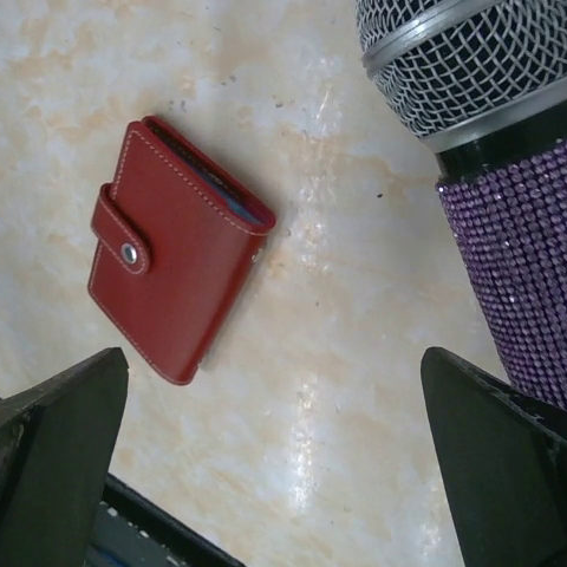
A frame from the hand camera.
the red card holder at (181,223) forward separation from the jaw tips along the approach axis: 73 mm
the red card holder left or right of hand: left
